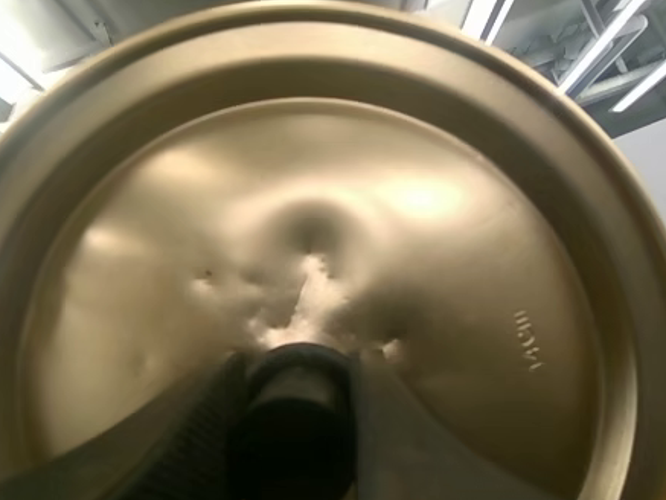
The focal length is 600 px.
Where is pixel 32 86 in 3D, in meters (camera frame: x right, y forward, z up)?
(-1.041, 2.101, 0.570)

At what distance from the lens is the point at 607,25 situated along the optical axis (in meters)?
3.859

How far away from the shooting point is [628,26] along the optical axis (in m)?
4.253

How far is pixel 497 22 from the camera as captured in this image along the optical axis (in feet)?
8.793

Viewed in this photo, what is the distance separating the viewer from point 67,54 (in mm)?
2242

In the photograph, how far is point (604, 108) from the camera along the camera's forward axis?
4.839 meters

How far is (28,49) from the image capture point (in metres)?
2.149

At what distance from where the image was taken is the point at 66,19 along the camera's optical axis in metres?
2.056

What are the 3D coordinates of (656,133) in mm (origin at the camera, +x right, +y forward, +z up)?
(319, 562, 115)

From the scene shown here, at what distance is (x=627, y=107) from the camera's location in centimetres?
483.8

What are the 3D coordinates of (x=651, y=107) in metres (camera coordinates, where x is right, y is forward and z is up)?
(2.705, 4.839, 1.212)

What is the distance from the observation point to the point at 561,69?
4.653m
